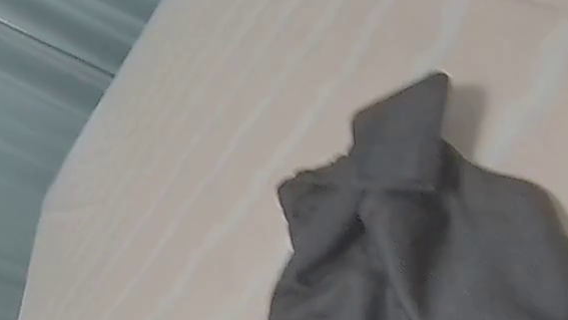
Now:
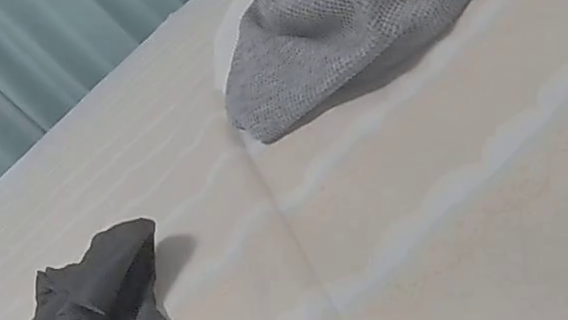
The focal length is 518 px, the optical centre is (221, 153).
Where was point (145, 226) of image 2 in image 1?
[437, 83]
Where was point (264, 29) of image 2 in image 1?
out of view
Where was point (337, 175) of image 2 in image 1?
out of view
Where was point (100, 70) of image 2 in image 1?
out of view
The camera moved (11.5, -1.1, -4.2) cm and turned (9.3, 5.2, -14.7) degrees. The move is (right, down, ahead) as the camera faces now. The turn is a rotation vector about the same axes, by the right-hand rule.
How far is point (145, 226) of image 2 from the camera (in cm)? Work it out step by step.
In image 1: (437, 83)
Lens distortion: too large to triangulate
Depth ≈ 26.2 cm
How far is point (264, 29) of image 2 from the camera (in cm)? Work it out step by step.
In image 1: out of view, so can't triangulate
Depth ≈ 31.1 cm
